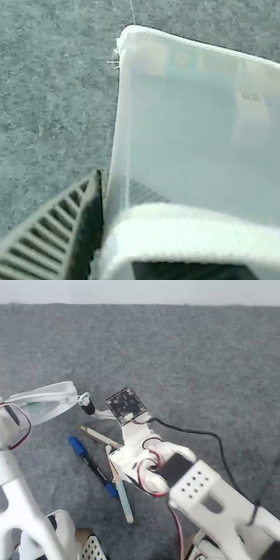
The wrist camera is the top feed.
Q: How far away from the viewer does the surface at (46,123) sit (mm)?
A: The surface at (46,123) sits about 249 millimeters away.
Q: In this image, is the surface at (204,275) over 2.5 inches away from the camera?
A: yes
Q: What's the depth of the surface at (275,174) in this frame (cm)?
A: 24.5 centimeters, roughly.
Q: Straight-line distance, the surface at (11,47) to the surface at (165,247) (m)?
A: Approximately 0.199 meters.
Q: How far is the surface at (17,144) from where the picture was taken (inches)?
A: I'd say 9.7 inches.
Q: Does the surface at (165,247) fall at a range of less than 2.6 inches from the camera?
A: no
